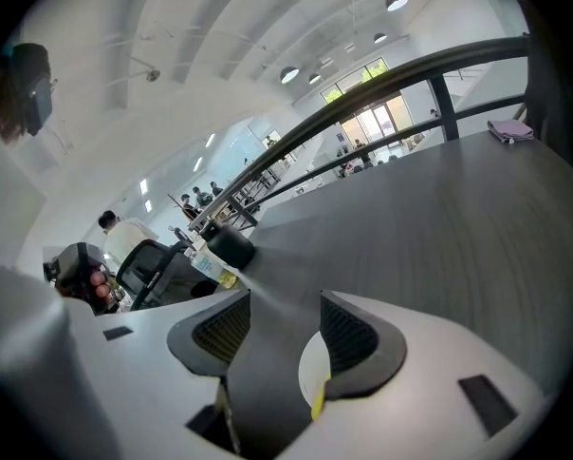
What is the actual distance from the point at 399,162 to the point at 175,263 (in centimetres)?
113.0

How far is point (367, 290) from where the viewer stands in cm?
25.1

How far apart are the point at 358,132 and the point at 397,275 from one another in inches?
277.11

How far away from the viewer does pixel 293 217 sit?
62.8cm

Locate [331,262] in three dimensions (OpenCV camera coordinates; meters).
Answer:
(0.113, 0.083, 0.352)

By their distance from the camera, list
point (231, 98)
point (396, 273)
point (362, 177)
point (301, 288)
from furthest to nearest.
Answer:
point (231, 98)
point (362, 177)
point (301, 288)
point (396, 273)

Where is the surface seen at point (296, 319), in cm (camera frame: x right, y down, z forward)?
(2.3, 20.7, 30.6)

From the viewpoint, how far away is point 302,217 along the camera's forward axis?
0.583 m

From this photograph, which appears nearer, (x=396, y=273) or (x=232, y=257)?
(x=396, y=273)

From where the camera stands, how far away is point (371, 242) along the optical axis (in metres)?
0.312

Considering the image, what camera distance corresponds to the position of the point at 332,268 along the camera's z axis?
34.0cm

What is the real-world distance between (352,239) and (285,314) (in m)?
0.255

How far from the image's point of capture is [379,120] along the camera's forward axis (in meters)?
4.368

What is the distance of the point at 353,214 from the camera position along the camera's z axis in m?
0.408

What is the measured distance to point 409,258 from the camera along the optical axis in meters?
0.229

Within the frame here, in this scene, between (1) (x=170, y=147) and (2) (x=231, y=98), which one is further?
(2) (x=231, y=98)

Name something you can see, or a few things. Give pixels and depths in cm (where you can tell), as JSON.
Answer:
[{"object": "dark cup", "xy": [228, 250], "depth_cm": 54.1}, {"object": "plate", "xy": [310, 369]}]

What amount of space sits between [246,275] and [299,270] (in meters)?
0.258
